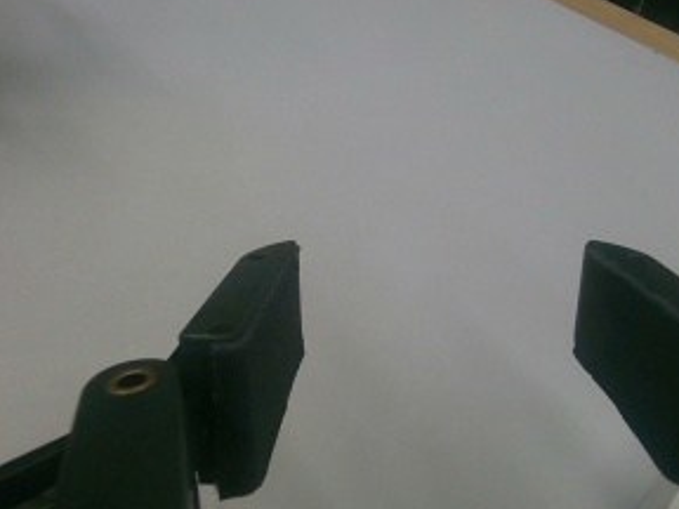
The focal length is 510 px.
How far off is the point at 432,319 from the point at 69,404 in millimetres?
137

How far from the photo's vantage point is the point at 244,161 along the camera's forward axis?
27.5 centimetres

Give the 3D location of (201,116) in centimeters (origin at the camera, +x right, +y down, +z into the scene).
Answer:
(-7.8, -7.9, 30.0)

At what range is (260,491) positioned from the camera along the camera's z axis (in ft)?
0.551

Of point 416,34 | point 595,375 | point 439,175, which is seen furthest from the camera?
point 416,34

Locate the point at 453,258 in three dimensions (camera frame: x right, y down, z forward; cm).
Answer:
(5.3, 0.2, 23.3)

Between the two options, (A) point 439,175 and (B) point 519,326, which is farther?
(A) point 439,175

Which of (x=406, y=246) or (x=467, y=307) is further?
(x=406, y=246)

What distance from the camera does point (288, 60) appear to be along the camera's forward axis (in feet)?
1.133

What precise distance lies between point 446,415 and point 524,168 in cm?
15.4

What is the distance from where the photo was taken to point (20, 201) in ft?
0.826

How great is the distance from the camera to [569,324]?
0.209 metres

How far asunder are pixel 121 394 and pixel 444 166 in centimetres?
23.5

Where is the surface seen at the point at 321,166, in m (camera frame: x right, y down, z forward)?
(-0.009, -0.047, 0.273)

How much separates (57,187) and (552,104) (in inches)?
11.30

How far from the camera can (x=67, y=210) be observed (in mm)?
248

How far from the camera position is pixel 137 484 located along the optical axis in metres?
0.053

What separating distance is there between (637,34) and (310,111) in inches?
12.49

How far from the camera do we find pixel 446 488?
16.8 centimetres

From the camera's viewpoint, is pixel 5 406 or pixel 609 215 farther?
pixel 609 215

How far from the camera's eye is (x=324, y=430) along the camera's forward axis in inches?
7.12

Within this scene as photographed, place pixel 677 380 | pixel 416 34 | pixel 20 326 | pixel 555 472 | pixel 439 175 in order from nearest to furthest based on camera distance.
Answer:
pixel 677 380 < pixel 555 472 < pixel 20 326 < pixel 439 175 < pixel 416 34

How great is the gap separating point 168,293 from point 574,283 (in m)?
0.176
